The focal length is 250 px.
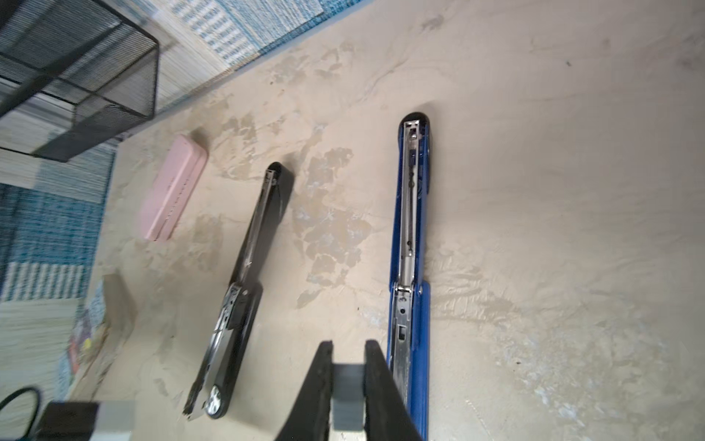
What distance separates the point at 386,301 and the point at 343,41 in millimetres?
299

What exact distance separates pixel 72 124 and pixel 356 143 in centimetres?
64.0

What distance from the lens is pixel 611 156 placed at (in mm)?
175

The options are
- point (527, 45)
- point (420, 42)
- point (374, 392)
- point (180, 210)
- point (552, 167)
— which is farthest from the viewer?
point (180, 210)

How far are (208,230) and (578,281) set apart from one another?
42.1 cm

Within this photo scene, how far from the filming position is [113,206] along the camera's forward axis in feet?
1.788

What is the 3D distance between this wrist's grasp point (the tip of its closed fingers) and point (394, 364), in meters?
0.122

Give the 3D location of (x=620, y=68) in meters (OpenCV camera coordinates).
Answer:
(0.200, -0.102, 0.182)

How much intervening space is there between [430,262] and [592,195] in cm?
12.2

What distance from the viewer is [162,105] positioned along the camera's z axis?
1.727 ft

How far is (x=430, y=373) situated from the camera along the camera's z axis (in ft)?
0.659

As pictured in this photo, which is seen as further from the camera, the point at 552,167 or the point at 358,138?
the point at 358,138

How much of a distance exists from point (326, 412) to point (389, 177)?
0.688ft

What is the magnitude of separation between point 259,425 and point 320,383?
0.270 meters

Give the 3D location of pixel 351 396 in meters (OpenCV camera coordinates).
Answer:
(0.001, 0.056, 0.082)

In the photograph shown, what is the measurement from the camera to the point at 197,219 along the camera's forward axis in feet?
1.274

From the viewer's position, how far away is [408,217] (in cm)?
21.1

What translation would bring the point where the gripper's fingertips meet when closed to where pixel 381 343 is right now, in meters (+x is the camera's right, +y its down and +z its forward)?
(0.031, 0.055, 0.129)

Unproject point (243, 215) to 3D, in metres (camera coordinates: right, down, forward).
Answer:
(-0.145, -0.003, 0.342)

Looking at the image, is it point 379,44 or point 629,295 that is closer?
point 629,295

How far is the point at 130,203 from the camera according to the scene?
50.9cm

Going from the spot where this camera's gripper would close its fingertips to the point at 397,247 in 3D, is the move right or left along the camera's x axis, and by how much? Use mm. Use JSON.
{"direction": "right", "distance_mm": 44}

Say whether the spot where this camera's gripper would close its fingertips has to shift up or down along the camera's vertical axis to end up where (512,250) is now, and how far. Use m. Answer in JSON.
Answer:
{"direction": "up", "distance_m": 0.027}

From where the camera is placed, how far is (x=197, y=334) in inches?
13.35

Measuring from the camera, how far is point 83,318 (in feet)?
1.517

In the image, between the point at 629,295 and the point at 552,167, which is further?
the point at 552,167

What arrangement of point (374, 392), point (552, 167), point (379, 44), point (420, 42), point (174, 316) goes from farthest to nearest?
point (174, 316) → point (379, 44) → point (420, 42) → point (552, 167) → point (374, 392)
